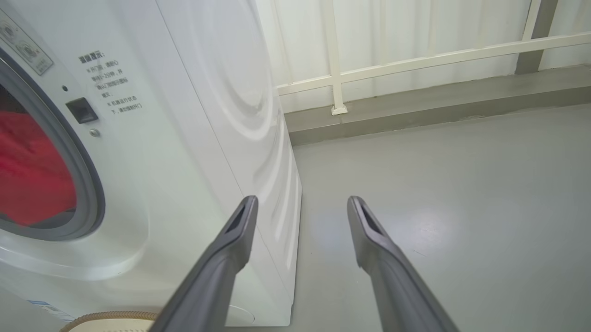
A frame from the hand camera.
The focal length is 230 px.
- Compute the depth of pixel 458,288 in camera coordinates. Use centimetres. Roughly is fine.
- 45 cm
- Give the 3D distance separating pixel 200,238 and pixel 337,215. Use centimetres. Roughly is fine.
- 47 cm
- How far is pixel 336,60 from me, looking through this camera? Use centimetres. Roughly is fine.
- 97 cm
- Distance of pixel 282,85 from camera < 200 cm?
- Yes
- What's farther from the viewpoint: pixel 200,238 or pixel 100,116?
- Pixel 200,238
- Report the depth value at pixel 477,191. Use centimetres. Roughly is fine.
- 63 cm
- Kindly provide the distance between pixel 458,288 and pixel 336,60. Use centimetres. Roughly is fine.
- 93 cm
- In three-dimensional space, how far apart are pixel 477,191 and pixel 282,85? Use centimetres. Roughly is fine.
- 84 cm
